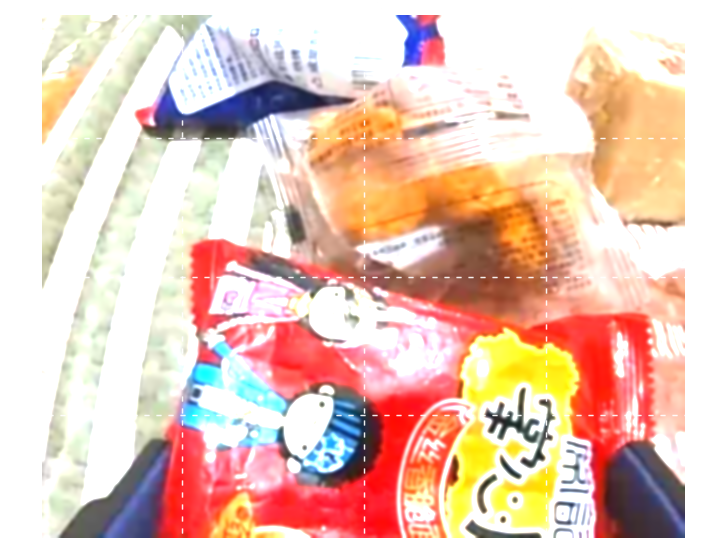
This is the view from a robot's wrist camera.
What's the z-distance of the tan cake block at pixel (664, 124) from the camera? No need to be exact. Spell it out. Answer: One hundred twenty-four millimetres.
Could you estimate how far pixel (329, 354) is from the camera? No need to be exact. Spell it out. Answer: Ninety-two millimetres.
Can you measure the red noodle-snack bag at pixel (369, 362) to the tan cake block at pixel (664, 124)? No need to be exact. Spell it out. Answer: One hundred ten millimetres.
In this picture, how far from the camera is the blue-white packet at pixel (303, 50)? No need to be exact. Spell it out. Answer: One hundred forty-seven millimetres.
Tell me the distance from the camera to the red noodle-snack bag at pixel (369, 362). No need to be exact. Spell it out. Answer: Ninety-two millimetres.
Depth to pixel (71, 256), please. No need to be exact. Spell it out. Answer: One hundred thirty-one millimetres.
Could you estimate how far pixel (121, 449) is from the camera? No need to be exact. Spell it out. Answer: One hundred ten millimetres.
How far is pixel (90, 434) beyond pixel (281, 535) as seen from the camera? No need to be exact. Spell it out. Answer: Thirty-three millimetres.
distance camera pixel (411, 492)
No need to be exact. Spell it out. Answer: Eighty-three millimetres.
